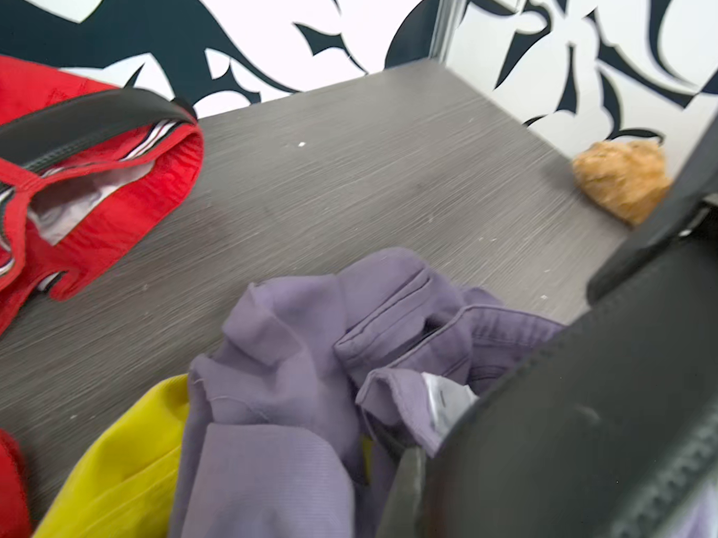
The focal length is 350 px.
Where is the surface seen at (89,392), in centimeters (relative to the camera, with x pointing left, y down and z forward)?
(21.0, 9.3, 32.5)

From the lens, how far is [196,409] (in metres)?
0.202

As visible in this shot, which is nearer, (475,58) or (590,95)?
(590,95)

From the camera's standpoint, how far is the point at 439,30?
2.400ft

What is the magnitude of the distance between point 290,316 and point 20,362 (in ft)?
0.816

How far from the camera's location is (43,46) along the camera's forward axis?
1.449 ft

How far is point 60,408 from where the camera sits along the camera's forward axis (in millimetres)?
318

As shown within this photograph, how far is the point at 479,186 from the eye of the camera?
20.39 inches

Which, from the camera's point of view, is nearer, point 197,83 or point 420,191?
point 420,191

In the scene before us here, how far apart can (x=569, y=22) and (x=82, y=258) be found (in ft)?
2.389

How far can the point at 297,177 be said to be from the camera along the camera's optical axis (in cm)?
49.6

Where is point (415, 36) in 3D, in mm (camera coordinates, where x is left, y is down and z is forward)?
(-124, -462, 741)

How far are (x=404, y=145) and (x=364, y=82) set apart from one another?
183 mm

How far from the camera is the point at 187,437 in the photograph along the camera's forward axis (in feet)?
0.630

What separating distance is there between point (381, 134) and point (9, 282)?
17.55 inches

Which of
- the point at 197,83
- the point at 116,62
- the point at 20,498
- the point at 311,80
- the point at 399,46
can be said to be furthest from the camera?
the point at 399,46

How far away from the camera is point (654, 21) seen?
452 mm

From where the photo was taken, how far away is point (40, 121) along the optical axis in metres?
0.301

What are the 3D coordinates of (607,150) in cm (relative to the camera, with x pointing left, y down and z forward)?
(-36.5, -16.4, 46.2)

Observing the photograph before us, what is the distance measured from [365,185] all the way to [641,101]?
471 millimetres

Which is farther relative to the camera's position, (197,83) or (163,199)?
(197,83)

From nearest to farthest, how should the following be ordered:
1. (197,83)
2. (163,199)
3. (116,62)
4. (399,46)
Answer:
(163,199)
(116,62)
(197,83)
(399,46)

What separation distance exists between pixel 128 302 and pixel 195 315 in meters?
0.061
